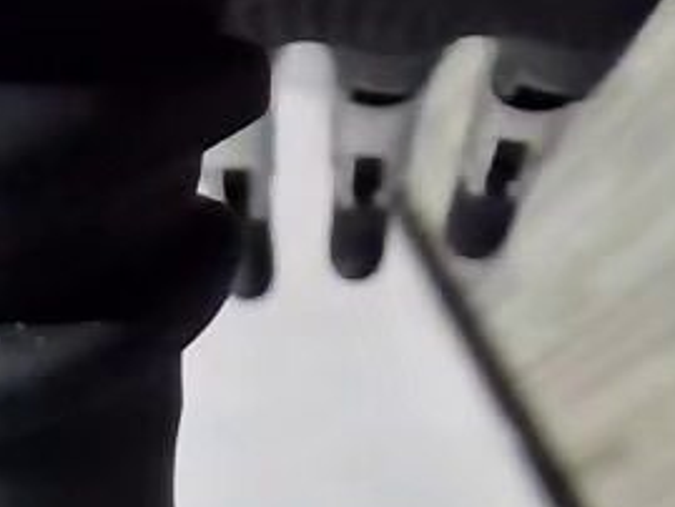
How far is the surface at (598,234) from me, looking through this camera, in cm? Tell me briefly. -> I'd say 63.0 cm.
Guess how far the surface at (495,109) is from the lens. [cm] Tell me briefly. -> Roughly 14.2 cm from the viewpoint.
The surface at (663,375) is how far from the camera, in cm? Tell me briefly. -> Depth: 58.2 cm.
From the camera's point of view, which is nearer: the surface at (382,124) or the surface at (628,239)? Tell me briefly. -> Pretty sure it's the surface at (382,124).
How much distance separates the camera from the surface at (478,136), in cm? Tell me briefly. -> 15.5 cm from the camera.
